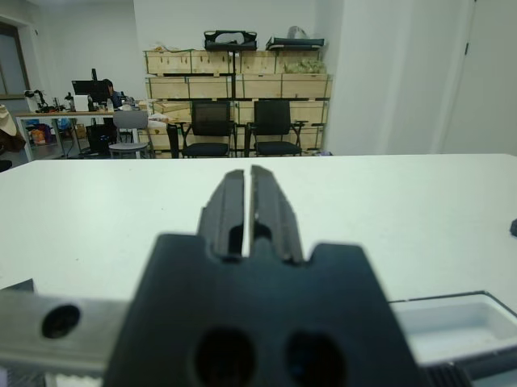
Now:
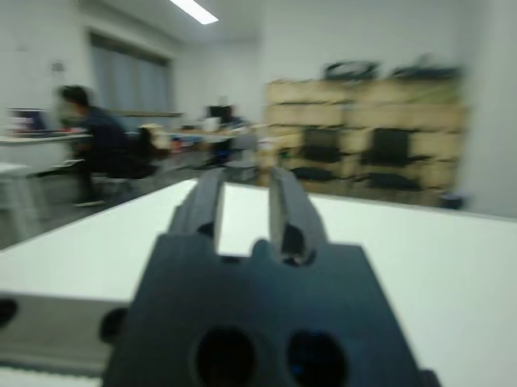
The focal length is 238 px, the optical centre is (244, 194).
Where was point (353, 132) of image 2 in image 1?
[242, 104]
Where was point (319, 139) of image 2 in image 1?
[213, 113]
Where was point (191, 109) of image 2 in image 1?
[54, 85]
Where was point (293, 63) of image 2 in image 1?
[172, 30]
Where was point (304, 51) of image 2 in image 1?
[182, 17]
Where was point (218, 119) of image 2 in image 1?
[88, 96]
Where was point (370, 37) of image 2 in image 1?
[245, 8]
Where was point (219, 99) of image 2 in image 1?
[91, 72]
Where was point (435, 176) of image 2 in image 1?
[311, 139]
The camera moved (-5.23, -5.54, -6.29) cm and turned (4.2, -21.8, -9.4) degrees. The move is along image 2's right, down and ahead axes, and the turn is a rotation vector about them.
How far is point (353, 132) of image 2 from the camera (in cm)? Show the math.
Same point in image 1: (242, 104)
Lens distortion: small
With the camera's turn undone = (242, 104) rotated by (-4.2, 21.8, 9.4) degrees = (350, 126)
Shift in y = 126 - 132 = -6 px, too small to triangulate
Depth by eye ~ 237.4 cm
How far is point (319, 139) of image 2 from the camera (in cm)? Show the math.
Same point in image 1: (213, 113)
Lens distortion: small
With the camera's turn undone = (213, 113) rotated by (-4.2, 21.8, 9.4) degrees = (317, 133)
Shift in y = 133 - 139 = -6 px, too small to triangulate
Depth by eye ~ 237.8 cm
